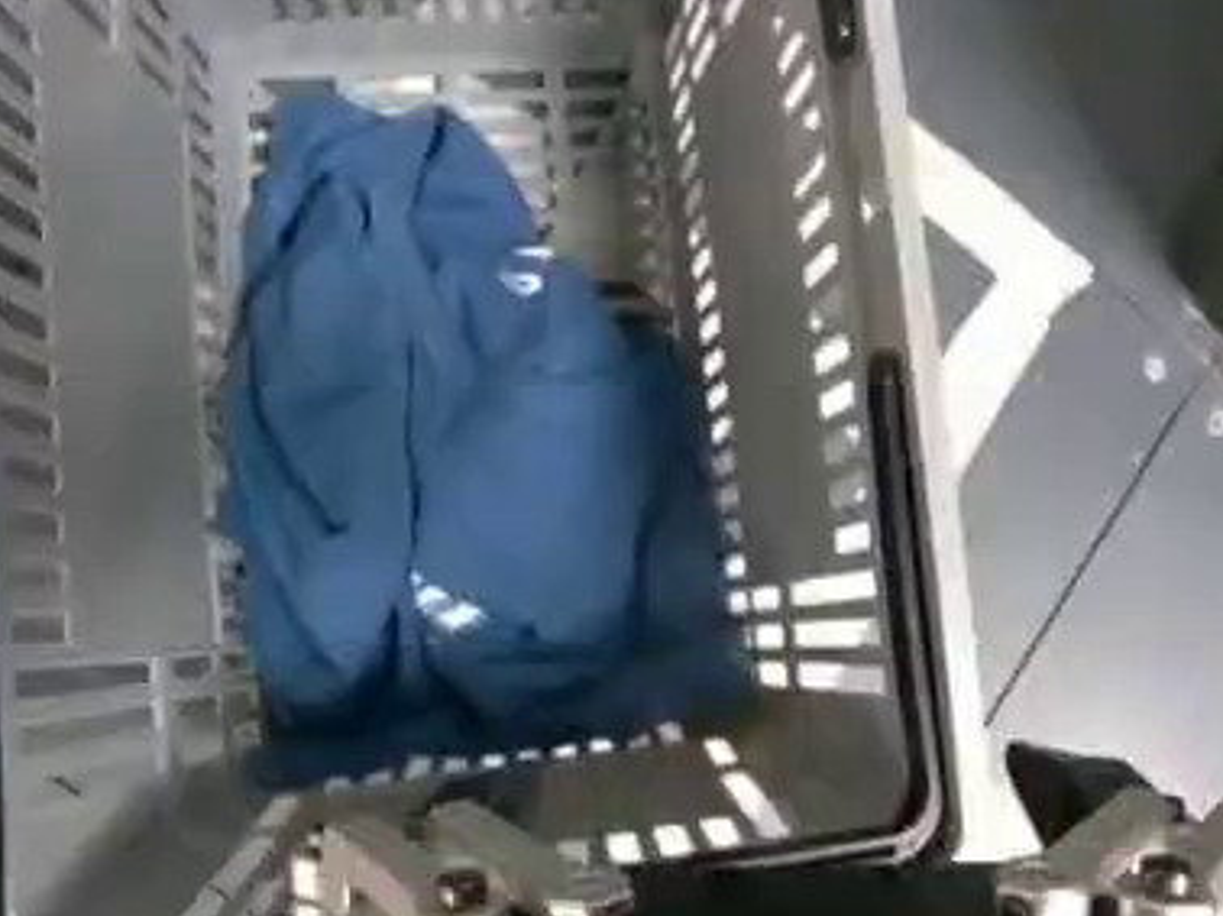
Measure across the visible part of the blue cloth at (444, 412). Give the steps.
Real size: about 21.8 cm
Opposite edges: (225, 448), (688, 374)
Apparent size = sqrt((688 - 225)^2 + (448 - 374)^2) = 469 px
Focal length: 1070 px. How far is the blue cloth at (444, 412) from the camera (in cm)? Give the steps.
Distance = focal length * real size / apparent size = 1070 * 21.8 / 469 = 49.7 cm
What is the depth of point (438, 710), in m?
0.48
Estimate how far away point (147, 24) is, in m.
0.49
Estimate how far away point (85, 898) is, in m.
0.33
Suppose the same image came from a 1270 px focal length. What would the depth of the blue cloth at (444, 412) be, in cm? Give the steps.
Distance = focal length * real size / apparent size = 1270 * 21.8 / 469 = 59.0 cm
